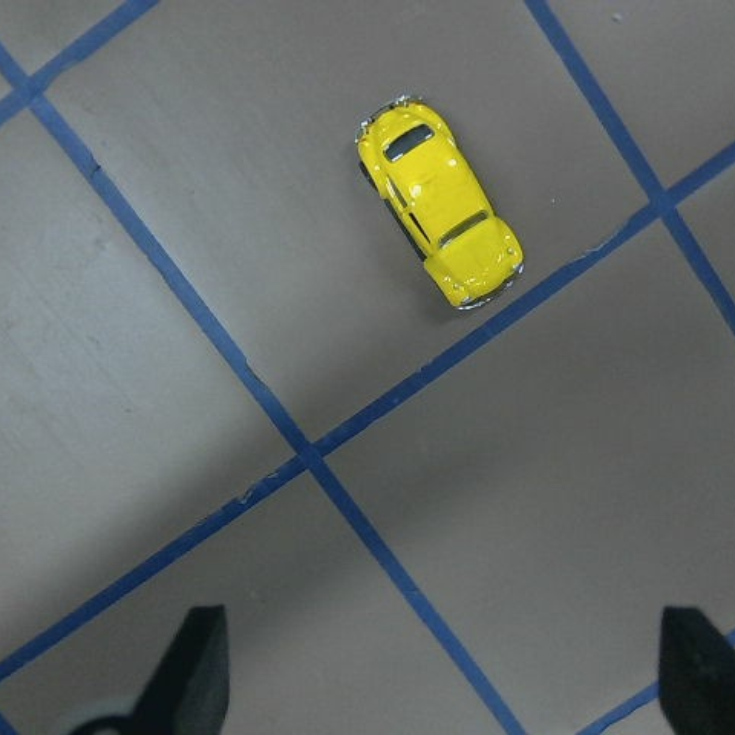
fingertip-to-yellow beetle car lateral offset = right: 29 mm
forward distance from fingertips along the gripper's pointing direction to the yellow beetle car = 214 mm
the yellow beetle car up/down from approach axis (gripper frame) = up: 96 mm
